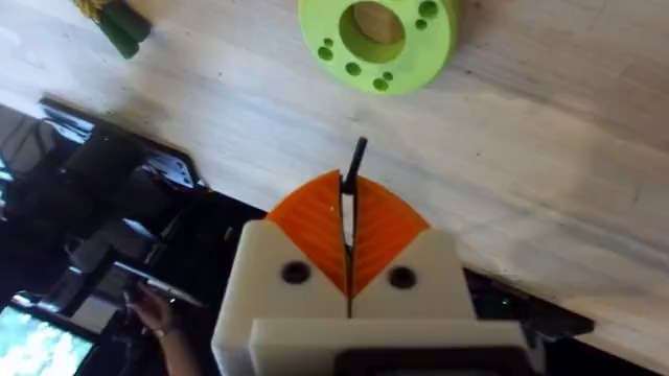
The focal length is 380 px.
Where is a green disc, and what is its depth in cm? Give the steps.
Pixel: (391, 67)
Opposite edges: (308, 47), (455, 47)
Size in the image = 455 - 308 = 147 px
Physical size ≈ 8.5 cm
Depth = focal length · physical size / size in the image = 380 · 8.5 / 147 = 22.0 cm
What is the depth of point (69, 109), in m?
0.46
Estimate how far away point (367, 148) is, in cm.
32.0
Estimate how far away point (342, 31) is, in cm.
21.7
